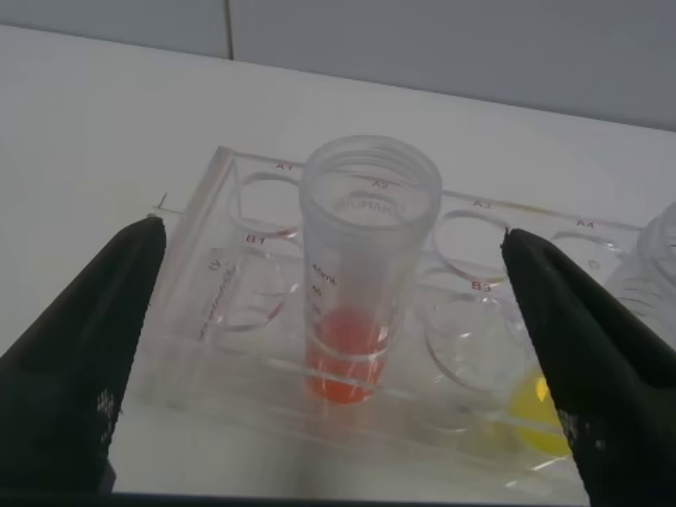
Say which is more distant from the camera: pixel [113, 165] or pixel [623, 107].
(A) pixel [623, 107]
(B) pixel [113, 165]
(A) pixel [623, 107]

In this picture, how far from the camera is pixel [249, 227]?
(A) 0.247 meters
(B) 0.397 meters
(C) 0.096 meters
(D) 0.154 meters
(A) 0.247 meters

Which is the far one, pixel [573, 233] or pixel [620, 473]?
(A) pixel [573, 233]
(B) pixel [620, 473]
(A) pixel [573, 233]

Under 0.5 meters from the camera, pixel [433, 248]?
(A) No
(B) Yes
(B) Yes

